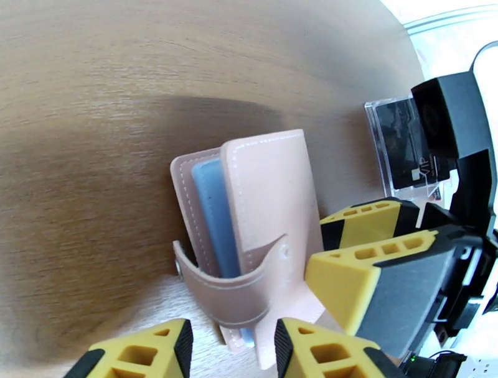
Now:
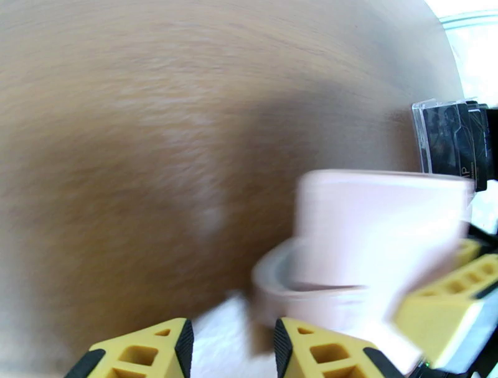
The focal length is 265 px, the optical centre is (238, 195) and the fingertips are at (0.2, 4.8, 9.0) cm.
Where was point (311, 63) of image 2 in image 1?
[257, 68]
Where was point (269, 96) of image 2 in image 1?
[218, 97]
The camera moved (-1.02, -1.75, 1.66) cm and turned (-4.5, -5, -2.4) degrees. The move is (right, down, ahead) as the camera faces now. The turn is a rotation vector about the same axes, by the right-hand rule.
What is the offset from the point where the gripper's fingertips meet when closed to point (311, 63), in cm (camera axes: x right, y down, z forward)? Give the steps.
Match in image 1: (257, 68)
Lens distortion: too large to triangulate
Estimated depth ≈ 11.6 cm
Right of the camera ≈ 3.7 cm
Down from the camera ≈ -6.7 cm
Offset = (right, down, depth) − fingertips = (3.7, -6.7, 11.6) − (0.2, 4.8, 9.0) = (3.5, -11.5, 2.6) cm
If I closed now, would that point be between the fingertips? no
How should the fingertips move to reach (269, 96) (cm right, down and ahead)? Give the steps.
Match in image 1: (218, 97)
Lens distortion: too large to triangulate
Estimated depth ≈ 10.5 cm
Right of the camera ≈ 1.3 cm
Down from the camera ≈ -4.2 cm
Offset = (right, down, depth) − fingertips = (1.3, -4.2, 10.5) − (0.2, 4.8, 9.0) = (1.1, -9.0, 1.5) cm
If I closed now, would that point be between the fingertips? no
